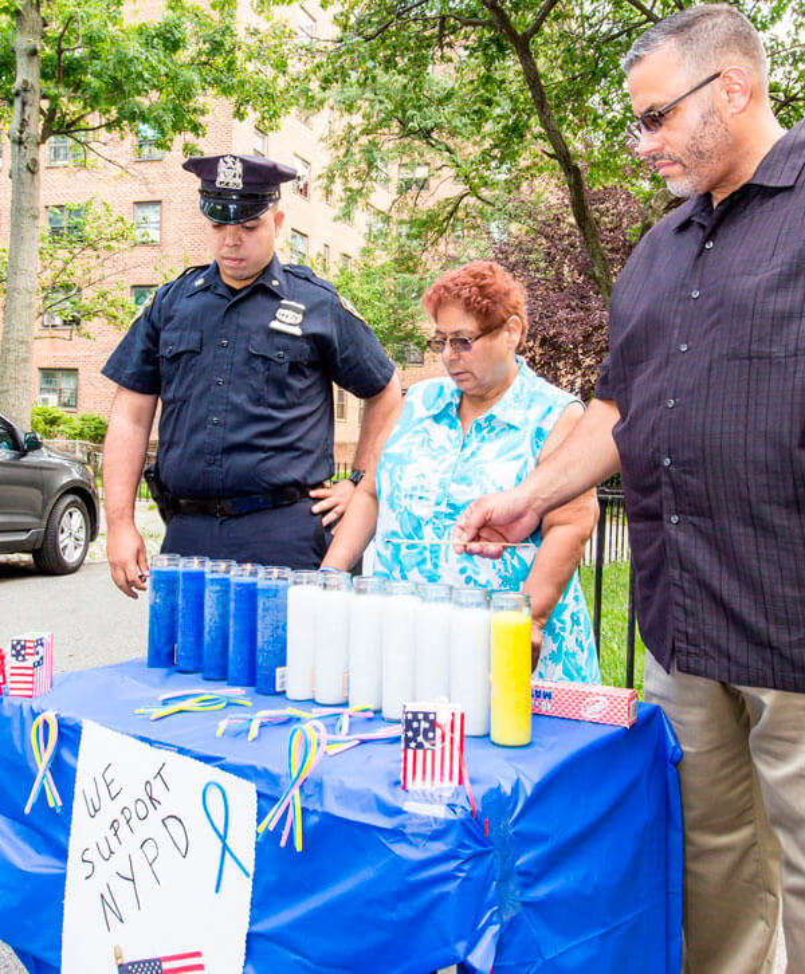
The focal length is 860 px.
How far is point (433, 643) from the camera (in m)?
1.65
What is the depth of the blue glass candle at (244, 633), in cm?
194.0
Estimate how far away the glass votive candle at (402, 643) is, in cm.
168.6
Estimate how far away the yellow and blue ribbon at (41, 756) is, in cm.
179.6
